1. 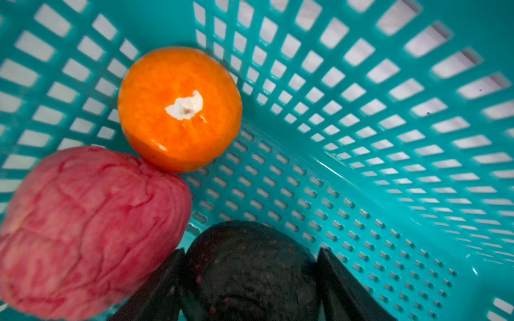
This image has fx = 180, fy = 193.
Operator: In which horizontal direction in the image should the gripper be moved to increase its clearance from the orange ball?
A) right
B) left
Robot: A
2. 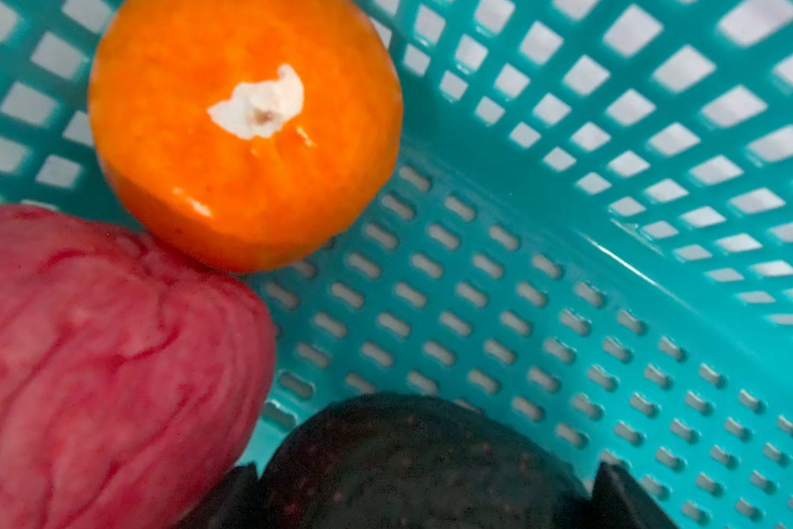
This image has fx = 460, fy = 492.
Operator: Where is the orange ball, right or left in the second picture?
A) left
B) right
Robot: A
